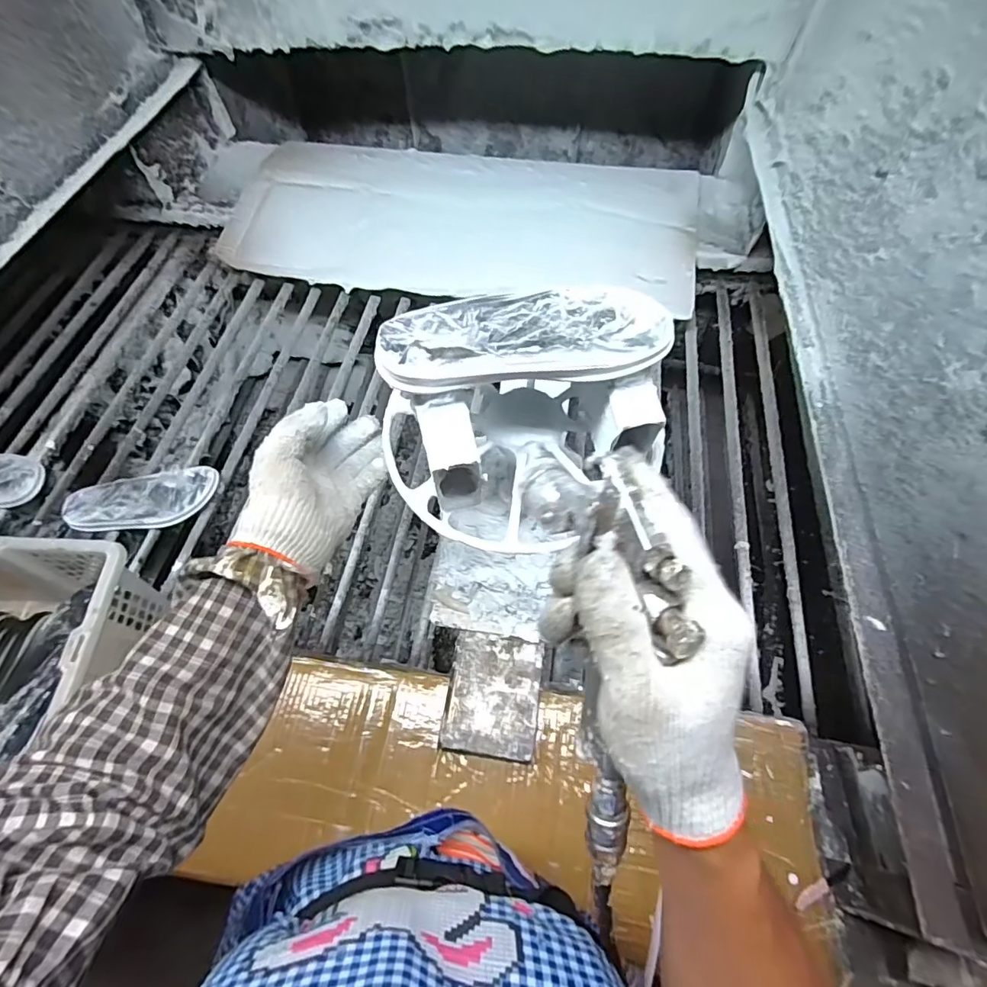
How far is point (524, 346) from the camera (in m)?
0.387
